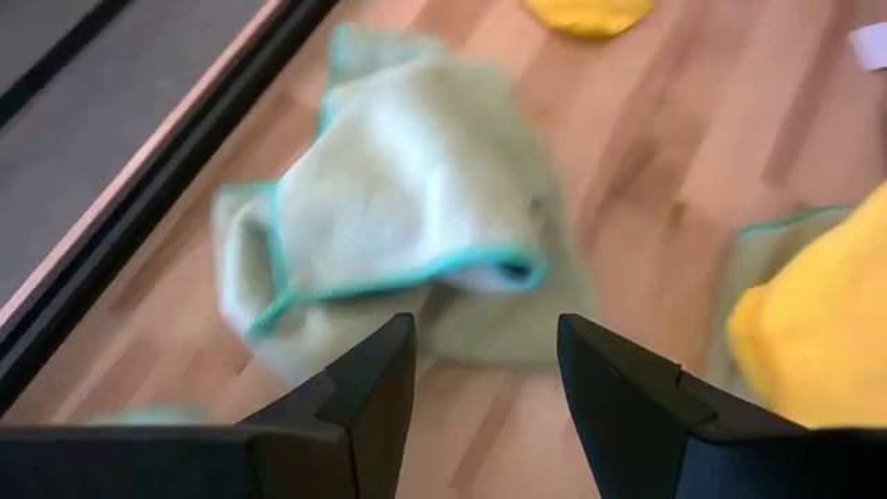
1. The yellow towel seen at (x=808, y=319) sideways from the fingers: how far?
[1] left 6.3 inches [2] right 6.3 inches
[2] right 6.3 inches
2. Tool tip moves 6 inches along its heading. Still short of the yellow towel seen at (x=808, y=319) afterwards?
[1] Yes [2] No
[2] No
